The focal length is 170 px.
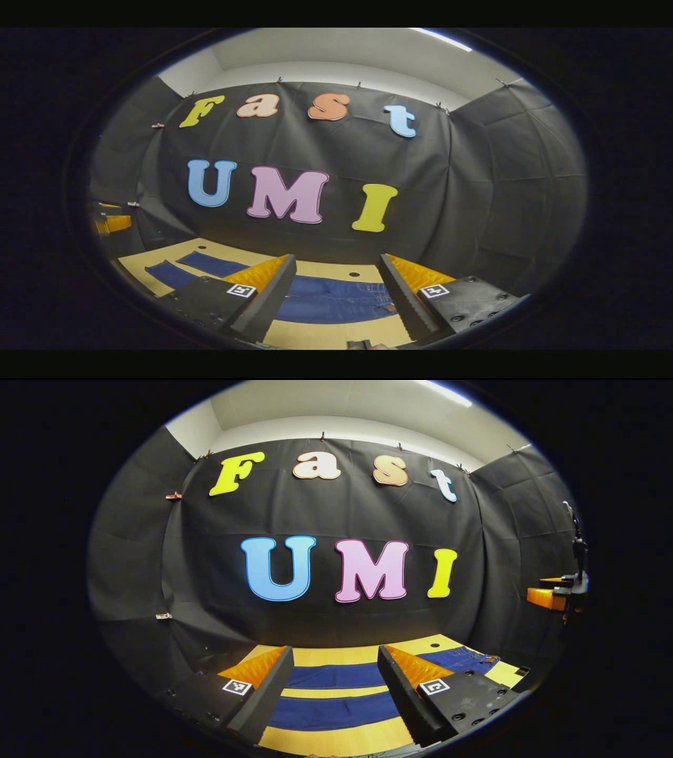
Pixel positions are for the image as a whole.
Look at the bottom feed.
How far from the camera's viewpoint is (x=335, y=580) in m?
0.725

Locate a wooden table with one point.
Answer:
[336, 740]

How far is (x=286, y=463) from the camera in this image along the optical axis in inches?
26.09

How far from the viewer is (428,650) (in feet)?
2.290

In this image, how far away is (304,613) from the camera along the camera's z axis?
727mm

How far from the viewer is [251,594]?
67.5cm

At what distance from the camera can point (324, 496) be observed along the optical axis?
69.9 centimetres

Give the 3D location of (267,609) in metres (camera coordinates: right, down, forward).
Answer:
(-0.323, 0.191, 0.699)

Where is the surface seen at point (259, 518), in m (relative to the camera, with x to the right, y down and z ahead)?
(-0.359, -0.273, 0.658)

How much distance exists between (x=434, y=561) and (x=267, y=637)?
981 millimetres

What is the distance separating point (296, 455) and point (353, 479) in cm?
35.4

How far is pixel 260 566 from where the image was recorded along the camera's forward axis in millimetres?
662

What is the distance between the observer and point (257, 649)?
74.0 cm

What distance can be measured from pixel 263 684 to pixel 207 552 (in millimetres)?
824

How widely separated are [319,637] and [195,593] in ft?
2.285

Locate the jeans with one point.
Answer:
[336, 710]
